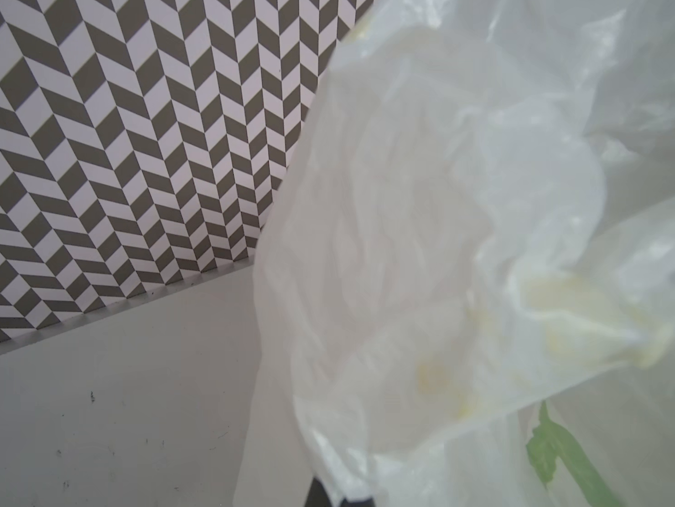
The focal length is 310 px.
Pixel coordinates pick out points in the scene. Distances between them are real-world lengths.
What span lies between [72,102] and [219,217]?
17.8 cm

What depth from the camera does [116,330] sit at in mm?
353

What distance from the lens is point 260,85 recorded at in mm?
361

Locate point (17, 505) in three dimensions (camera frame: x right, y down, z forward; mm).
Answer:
(-272, 198, 232)

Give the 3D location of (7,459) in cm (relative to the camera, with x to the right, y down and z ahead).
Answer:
(-30.3, 17.6, 25.4)

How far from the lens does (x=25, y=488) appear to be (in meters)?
0.241

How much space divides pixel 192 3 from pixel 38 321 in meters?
0.372

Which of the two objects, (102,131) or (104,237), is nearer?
(102,131)

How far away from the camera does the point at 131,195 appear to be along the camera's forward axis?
34.1 centimetres

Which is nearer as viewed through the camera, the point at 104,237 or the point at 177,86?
the point at 177,86

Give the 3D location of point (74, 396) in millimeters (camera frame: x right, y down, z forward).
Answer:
(-275, 140, 297)

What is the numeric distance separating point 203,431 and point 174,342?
110mm

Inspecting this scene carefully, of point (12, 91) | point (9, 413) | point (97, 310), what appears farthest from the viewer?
point (97, 310)

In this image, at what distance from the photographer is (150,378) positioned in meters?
0.317

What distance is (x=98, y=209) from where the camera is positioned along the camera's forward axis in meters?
0.330

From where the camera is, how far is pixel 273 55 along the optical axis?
1.161 ft

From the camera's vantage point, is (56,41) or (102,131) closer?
(56,41)

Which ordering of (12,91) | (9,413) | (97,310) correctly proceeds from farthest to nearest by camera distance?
1. (97,310)
2. (9,413)
3. (12,91)

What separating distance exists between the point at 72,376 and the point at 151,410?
102 mm

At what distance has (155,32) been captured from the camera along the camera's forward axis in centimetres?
28.6

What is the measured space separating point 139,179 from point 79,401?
0.227 metres

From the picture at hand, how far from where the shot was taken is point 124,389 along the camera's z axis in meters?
0.306

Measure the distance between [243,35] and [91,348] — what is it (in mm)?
361
